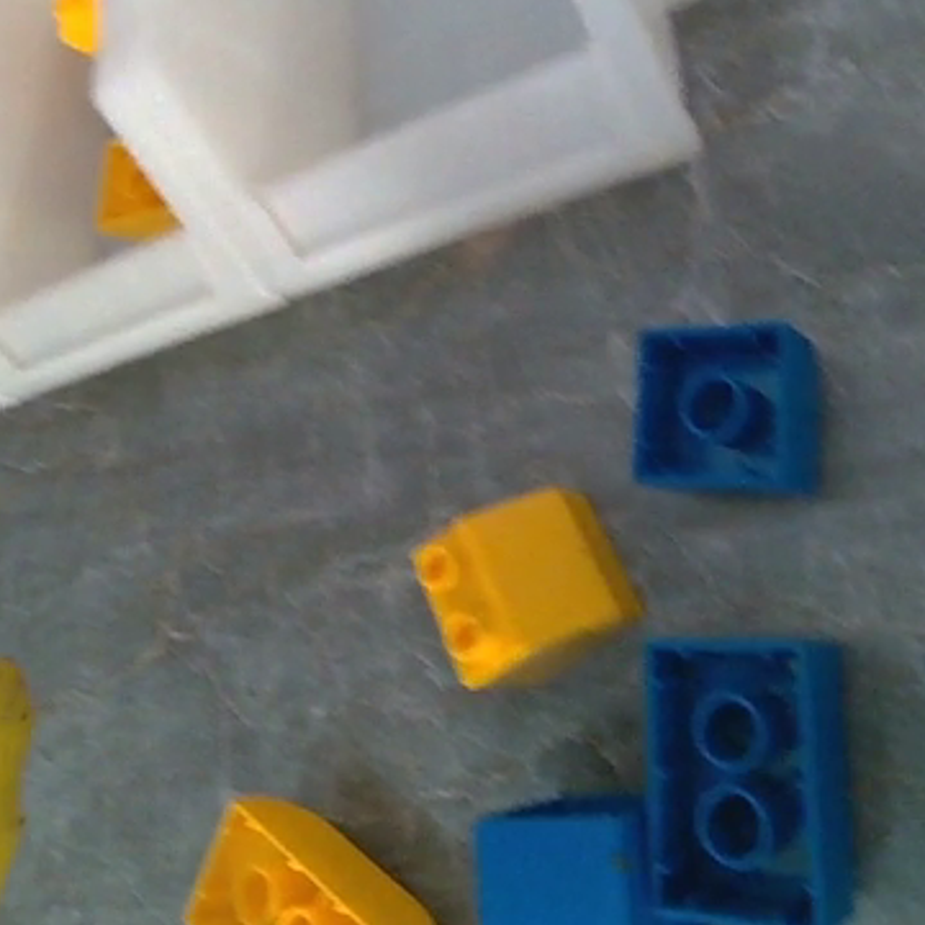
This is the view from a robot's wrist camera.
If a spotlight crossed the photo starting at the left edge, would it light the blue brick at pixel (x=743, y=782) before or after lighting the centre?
After.
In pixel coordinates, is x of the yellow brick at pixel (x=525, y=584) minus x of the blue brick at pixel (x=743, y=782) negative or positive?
Negative.
